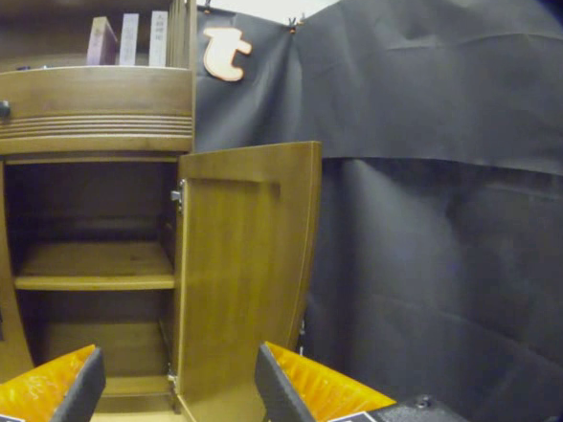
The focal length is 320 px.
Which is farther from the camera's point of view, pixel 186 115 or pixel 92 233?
pixel 92 233

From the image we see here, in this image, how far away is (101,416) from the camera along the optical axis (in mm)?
406

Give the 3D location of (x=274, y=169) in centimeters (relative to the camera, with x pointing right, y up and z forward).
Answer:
(-0.5, 3.7, 24.3)

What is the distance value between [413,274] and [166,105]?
77.0cm

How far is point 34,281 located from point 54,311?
395 millimetres

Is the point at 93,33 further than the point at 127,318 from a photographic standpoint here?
No

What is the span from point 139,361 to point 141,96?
1.984 ft

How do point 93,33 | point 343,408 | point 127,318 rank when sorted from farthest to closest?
1. point 127,318
2. point 93,33
3. point 343,408

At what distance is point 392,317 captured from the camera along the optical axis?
828mm

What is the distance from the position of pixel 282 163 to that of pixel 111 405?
0.65m

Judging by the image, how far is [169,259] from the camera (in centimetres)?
52.7

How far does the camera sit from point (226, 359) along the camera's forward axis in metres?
0.31

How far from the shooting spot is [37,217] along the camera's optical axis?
1.854 ft

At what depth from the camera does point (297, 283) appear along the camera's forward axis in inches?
8.48

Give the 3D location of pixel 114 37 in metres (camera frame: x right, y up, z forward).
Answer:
(-0.356, 0.503, 0.555)

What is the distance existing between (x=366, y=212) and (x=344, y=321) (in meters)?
0.41

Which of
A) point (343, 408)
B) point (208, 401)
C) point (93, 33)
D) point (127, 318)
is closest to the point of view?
point (343, 408)

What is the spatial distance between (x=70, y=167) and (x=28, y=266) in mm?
337

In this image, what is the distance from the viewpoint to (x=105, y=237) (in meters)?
0.65

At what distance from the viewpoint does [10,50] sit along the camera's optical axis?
465 mm

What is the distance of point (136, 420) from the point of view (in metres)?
0.43

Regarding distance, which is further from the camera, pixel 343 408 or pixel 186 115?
pixel 186 115

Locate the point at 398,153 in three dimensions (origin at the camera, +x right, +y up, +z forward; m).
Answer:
(0.350, 0.185, 0.826)
